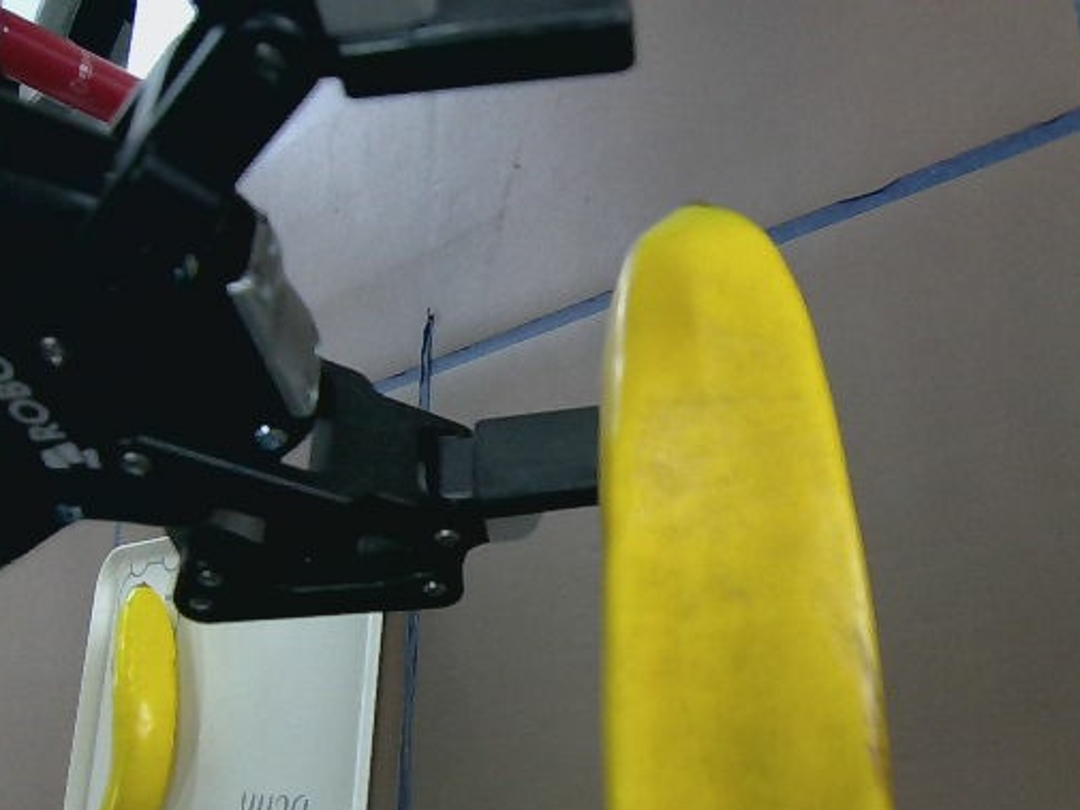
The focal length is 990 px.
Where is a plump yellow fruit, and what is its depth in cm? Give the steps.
Position in the image: (144, 699)
Opposite edges: (111, 714), (177, 722)
Size in pixels = sqrt((177 - 111)^2 + (722 - 714)^2) = 66 px
Real size: about 4.5 cm
Depth = focal length * real size / size in pixels = 990 * 4.5 / 66 = 67.5 cm
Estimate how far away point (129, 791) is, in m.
0.675
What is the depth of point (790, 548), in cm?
11.9
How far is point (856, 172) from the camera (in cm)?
43.9
